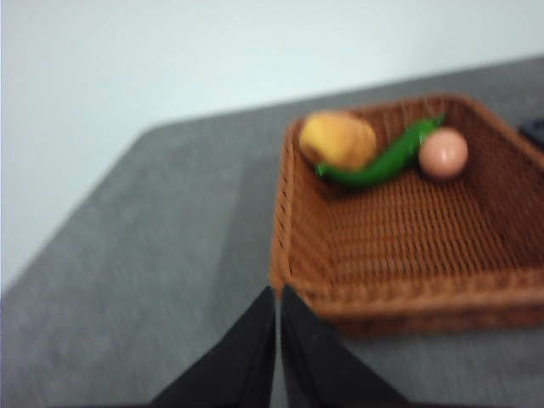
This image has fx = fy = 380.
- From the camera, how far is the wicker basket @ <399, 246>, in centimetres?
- It's roughly 30.5 cm from the lens.
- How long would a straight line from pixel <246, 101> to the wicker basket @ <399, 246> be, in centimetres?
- It comes to 50.2 cm.
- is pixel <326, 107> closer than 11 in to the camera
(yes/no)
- no
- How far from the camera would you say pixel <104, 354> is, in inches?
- The camera is 11.0 in from pixel <104, 354>.
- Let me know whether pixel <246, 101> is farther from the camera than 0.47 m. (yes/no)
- yes
